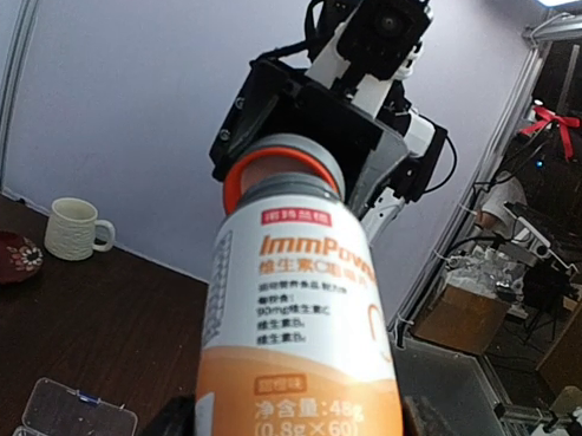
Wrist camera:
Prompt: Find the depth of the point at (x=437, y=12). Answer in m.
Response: Approximately 0.653 m.

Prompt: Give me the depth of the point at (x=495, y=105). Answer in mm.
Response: Around 707 mm.

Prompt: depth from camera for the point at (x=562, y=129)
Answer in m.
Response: Somewhere near 0.516 m.

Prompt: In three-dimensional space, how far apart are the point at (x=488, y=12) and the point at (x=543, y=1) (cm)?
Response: Around 14.4 cm, point to point.

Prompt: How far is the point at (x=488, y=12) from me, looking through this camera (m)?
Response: The camera is 0.645 m from the point at (x=488, y=12).

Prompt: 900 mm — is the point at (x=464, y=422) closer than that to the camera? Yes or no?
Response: Yes

